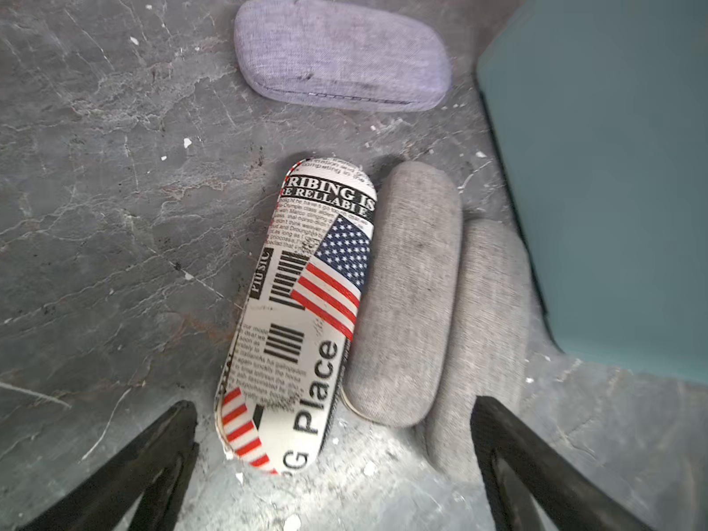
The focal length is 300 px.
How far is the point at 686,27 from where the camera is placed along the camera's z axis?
0.150 m

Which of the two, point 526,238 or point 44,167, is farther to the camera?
point 526,238

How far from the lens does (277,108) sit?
0.203m

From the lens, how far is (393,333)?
0.552 ft

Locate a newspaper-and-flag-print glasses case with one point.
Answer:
(303,312)

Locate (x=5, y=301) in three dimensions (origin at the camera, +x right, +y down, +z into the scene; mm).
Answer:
(-169, 16, 134)

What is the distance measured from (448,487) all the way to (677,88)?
0.812ft

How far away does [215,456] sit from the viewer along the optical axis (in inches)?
6.21

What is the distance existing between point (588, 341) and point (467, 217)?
4.74 inches

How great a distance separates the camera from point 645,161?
0.175 metres

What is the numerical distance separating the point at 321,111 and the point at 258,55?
2.21 inches

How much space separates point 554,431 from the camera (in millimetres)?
246

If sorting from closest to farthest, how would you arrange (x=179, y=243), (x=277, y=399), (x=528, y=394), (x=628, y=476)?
(x=277, y=399) → (x=179, y=243) → (x=528, y=394) → (x=628, y=476)

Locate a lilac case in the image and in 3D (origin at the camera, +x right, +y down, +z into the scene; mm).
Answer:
(340, 55), at (-9, -127, 186)

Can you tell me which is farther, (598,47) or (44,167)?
(598,47)

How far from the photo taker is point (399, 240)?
0.184 meters

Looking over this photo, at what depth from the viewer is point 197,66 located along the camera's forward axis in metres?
0.186

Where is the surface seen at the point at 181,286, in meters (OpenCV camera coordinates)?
(-0.098, 0.011, 0.163)

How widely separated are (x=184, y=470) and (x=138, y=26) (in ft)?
0.775
